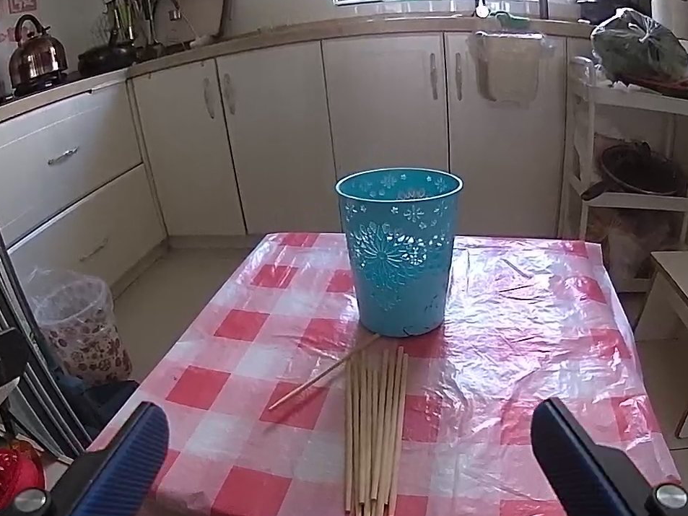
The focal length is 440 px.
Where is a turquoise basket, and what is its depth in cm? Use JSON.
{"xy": [399, 217], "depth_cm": 40.4}
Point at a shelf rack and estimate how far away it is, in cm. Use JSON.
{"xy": [588, 93], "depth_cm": 91.8}
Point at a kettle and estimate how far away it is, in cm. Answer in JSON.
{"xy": [38, 60], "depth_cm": 114.9}
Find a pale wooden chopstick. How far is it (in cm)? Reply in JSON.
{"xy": [375, 338], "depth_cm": 48.9}
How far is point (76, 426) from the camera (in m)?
0.649
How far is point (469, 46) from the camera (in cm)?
112.5
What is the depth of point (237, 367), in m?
0.465
